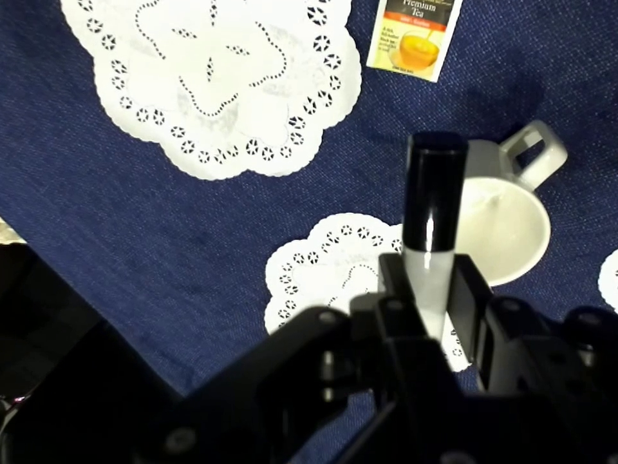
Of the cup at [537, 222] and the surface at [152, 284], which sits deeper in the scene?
the surface at [152, 284]

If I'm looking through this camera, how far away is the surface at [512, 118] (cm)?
36.3 centimeters

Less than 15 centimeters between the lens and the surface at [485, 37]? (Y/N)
N

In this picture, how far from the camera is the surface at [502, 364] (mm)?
112 millimeters

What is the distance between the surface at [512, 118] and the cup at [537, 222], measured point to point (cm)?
9.4 centimeters

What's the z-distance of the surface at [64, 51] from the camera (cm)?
41.7 centimeters

